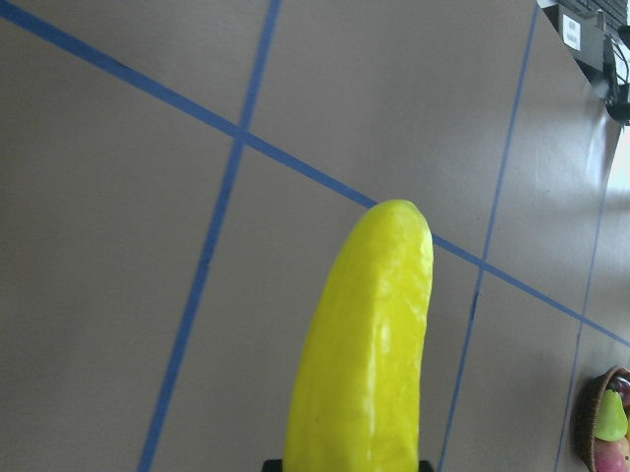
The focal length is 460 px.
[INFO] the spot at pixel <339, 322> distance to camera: 15.5 centimeters
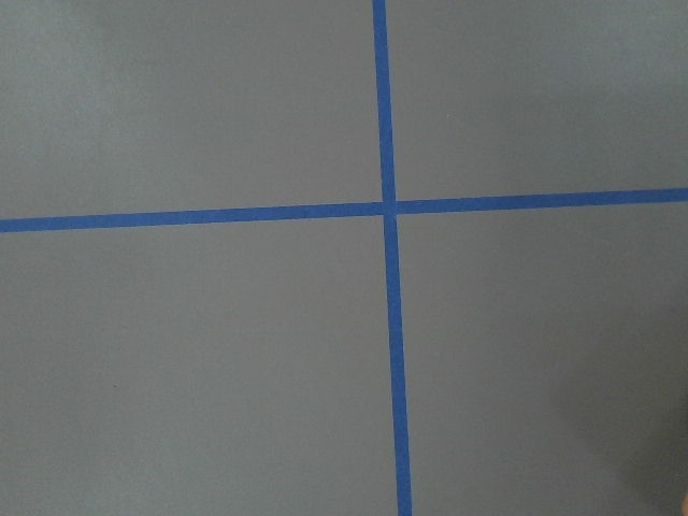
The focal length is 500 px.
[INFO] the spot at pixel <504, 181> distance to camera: 37.2 centimeters
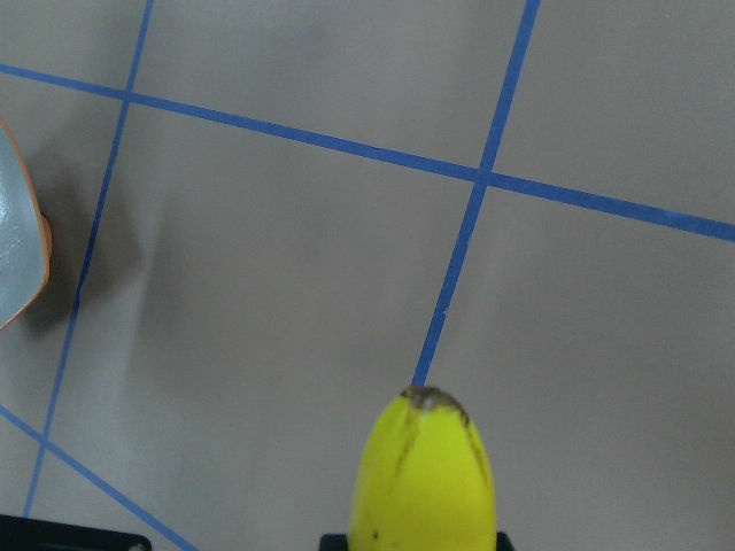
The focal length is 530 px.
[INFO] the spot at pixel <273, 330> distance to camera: 47.1 centimeters
